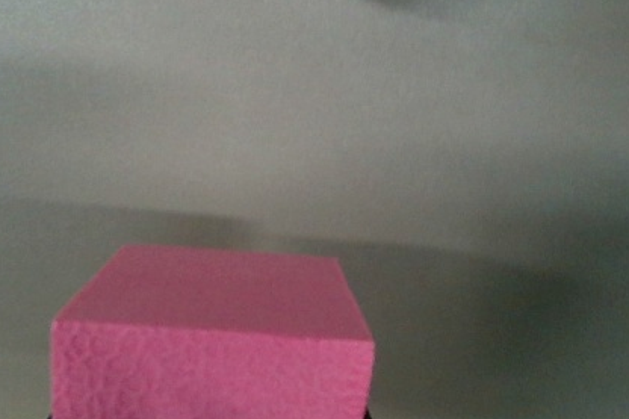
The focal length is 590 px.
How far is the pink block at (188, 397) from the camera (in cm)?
11.1
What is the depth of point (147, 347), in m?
0.107
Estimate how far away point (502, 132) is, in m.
0.219
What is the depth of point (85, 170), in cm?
22.5
